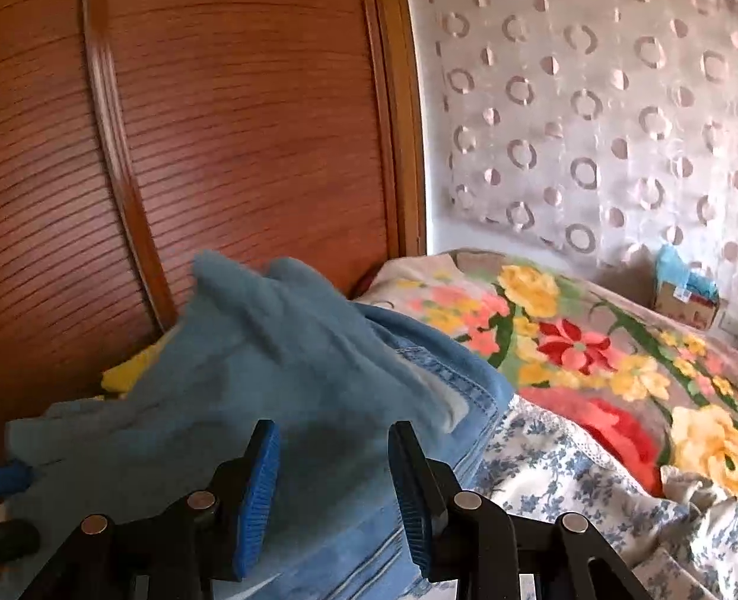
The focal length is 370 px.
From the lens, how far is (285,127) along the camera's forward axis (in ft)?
2.59

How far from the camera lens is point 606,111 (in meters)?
1.22

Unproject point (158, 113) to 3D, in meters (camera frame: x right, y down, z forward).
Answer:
(-0.379, -0.369, 0.574)

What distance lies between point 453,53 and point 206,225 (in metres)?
1.58

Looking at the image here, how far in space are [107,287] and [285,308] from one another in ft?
1.99

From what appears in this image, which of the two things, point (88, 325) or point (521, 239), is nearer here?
point (88, 325)

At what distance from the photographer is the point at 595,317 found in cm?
86.6

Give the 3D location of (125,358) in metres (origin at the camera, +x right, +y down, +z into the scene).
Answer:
(-0.506, 0.110, 0.667)

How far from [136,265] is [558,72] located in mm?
1708

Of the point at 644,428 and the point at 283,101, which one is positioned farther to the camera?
the point at 283,101

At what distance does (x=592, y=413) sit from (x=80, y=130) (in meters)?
1.09

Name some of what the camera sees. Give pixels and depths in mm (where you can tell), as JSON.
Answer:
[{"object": "small cardboard box", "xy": [687, 298]}, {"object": "pants", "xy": [277, 364], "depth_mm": 189}, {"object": "bright floral blanket", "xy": [604, 364], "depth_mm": 721}]

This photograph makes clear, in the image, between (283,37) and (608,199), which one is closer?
(283,37)

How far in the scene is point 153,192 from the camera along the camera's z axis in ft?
2.04

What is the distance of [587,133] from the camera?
1323 mm

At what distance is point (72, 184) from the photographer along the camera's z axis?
0.50 m

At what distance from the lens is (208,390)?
175 millimetres

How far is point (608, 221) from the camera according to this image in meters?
1.41
